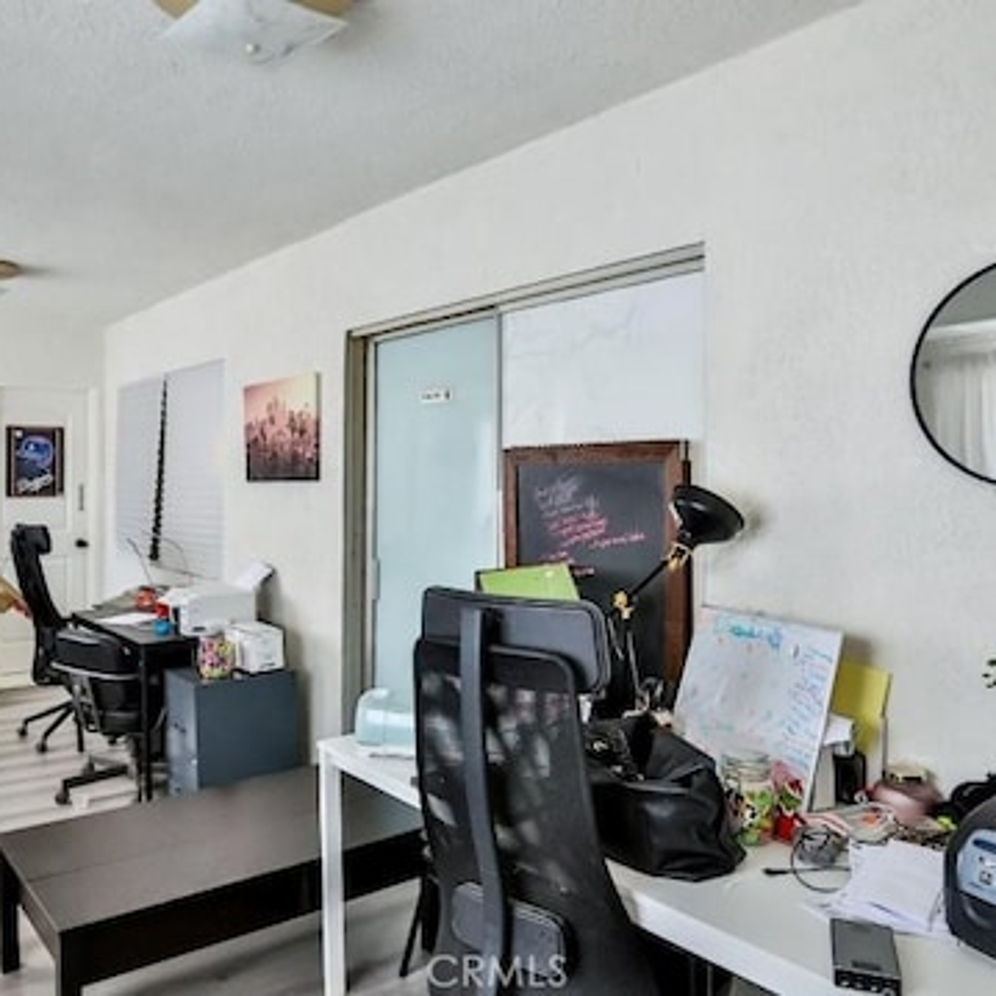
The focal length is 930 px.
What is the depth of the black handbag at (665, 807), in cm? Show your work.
Edges: (652, 714), (653, 876)
Actual span ≈ 28.6 cm
Span in pixels = √((653 − 652)² + (876 − 714)²) = 162 px
Depth = focal length × actual span ÷ span in pixels = 930 × 28.6 ÷ 162 = 164.2 cm
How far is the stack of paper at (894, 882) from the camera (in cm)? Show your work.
Edges: (827, 901), (943, 901)
Actual span ≈ 19.1 cm
Span in pixels = 943 − 827 = 116 px
Depth = focal length × actual span ÷ span in pixels = 930 × 19.1 ÷ 116 = 153.1 cm
